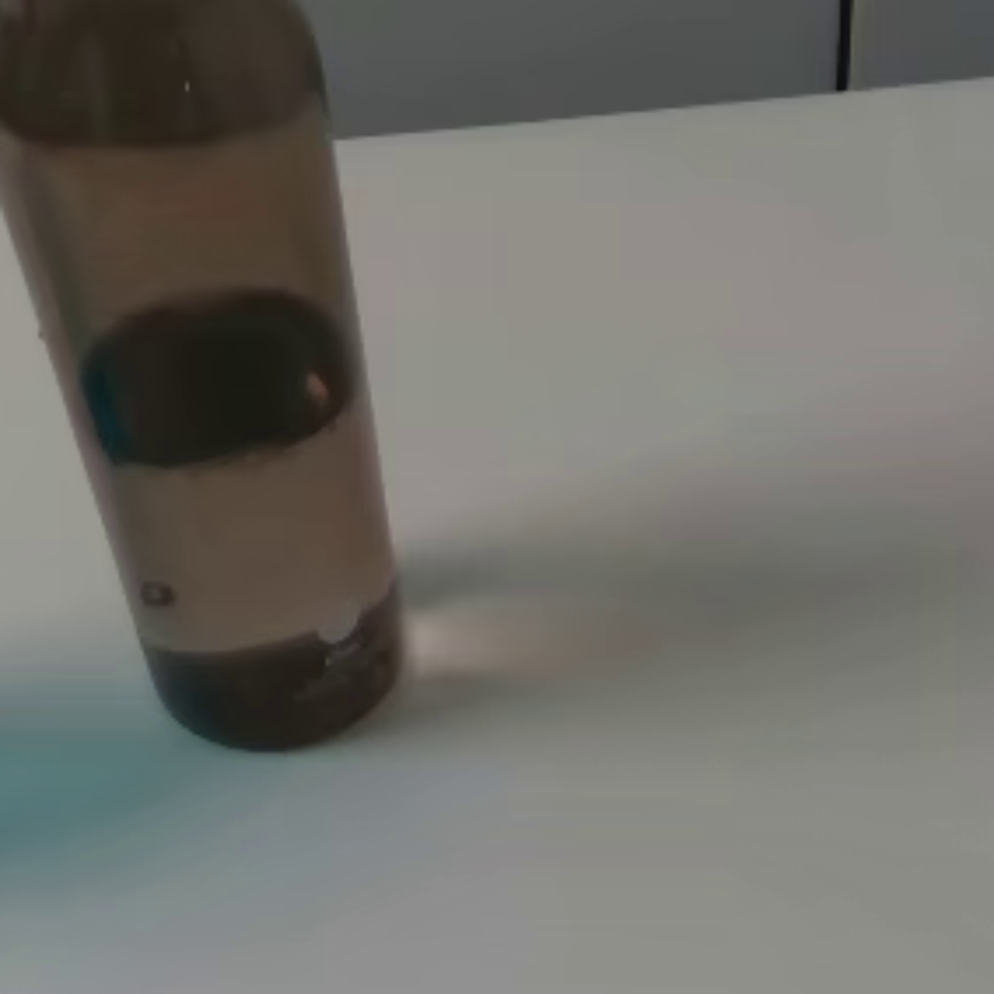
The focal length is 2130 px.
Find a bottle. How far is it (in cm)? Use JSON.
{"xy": [145, 68], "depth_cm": 36.6}
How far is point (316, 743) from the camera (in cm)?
49.9
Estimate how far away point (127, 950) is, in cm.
45.9
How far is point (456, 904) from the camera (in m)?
0.464
